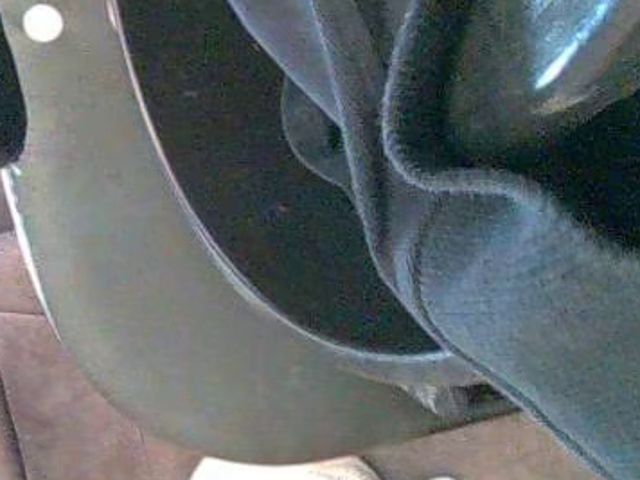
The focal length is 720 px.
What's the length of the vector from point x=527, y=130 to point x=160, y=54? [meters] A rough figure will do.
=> 0.30 m
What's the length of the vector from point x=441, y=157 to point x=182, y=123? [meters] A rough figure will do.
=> 0.27 m
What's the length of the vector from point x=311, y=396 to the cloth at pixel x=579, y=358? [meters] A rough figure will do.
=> 0.30 m
